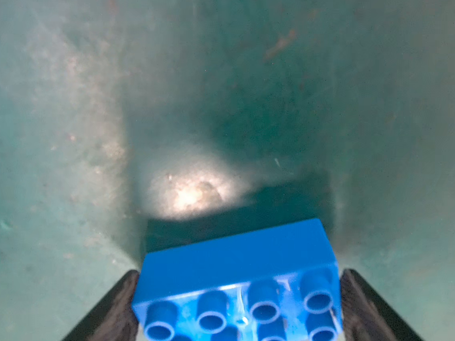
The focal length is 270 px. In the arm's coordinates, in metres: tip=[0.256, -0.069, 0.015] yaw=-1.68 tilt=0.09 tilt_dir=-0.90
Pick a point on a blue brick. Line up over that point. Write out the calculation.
Blue brick: at (235, 295)
Spot straight below the gripper: (241, 291)
Offset right in the image ~ -0.003 m
Offset up in the image ~ 0.015 m
Image right, in the arm's axes = (cos(yaw), sin(yaw)) = (cos(-1.68), sin(-1.68)) = (-0.109, -0.994)
Image up, in the arm's axes = (-sin(yaw), cos(yaw)) = (0.994, -0.109)
Move = offset right * image right + offset up * image up = -0.003 * (-0.109, -0.994) + 0.015 * (0.994, -0.109) = (0.015, 0.001) m
Goal = tip + move = (0.256, -0.069) + (0.015, 0.001) = (0.271, -0.068) m
Distance to move = sqrt(0.015**2 + 0.001**2) = 0.015 m
Already lined up (within 0.02 m)? 0.015 < 0.02, so yes
